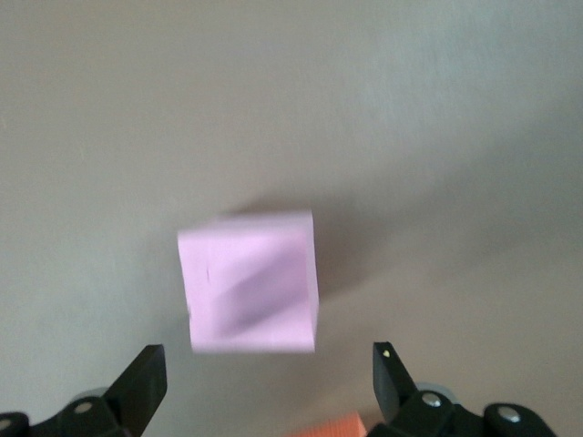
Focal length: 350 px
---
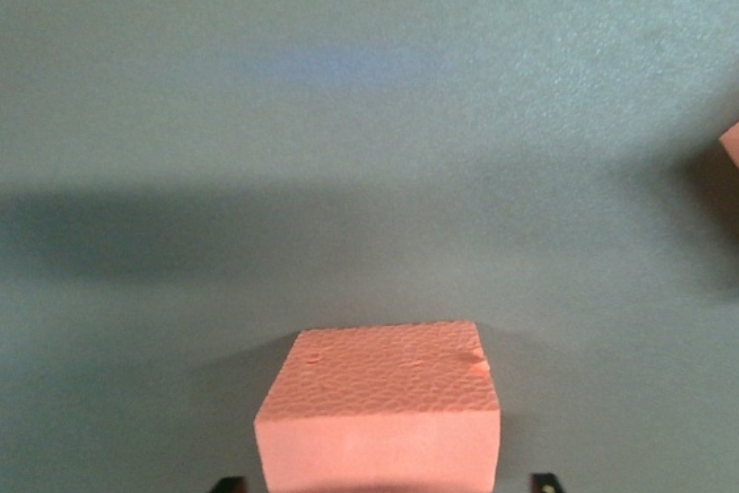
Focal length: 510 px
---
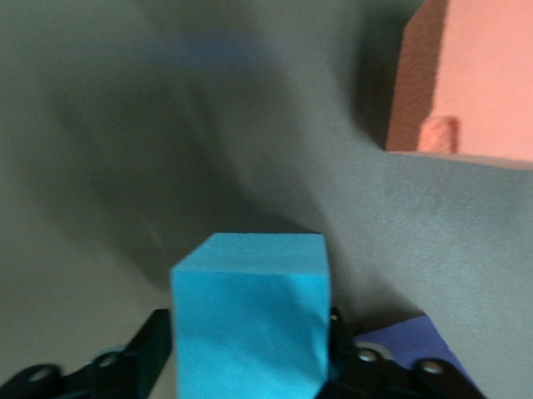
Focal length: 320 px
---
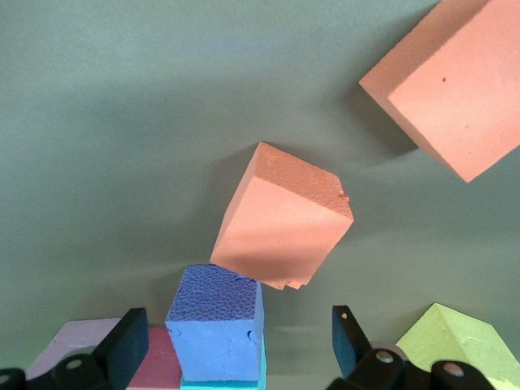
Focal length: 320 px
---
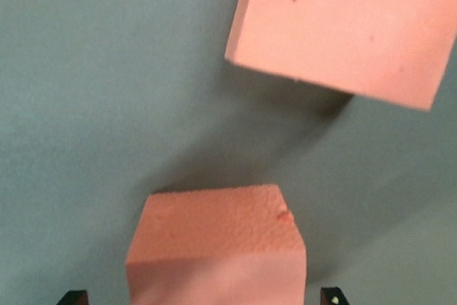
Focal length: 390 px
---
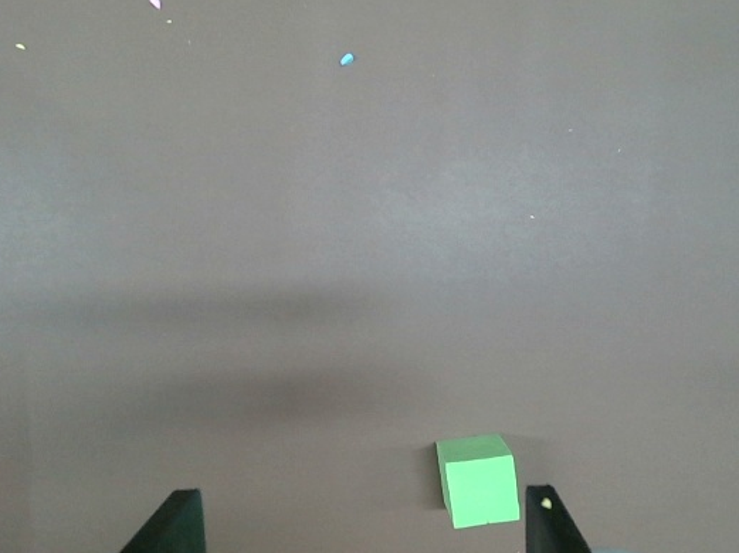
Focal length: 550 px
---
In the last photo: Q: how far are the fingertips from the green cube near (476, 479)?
33.3 cm
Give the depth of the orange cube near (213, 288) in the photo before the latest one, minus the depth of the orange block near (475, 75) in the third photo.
3.1 cm
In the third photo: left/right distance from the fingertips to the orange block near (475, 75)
7.4 cm to the right
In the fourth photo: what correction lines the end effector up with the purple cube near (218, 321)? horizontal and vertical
1.7 cm to the left and 2.5 cm down
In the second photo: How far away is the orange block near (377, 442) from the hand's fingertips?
5.1 cm
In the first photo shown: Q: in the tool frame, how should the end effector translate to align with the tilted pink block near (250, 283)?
1.0 cm to the left and 2.8 cm up
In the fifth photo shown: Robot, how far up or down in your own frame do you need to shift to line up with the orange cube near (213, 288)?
1.8 cm up
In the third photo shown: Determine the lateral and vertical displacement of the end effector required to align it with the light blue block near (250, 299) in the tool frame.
0.4 cm to the right and 3.1 cm up
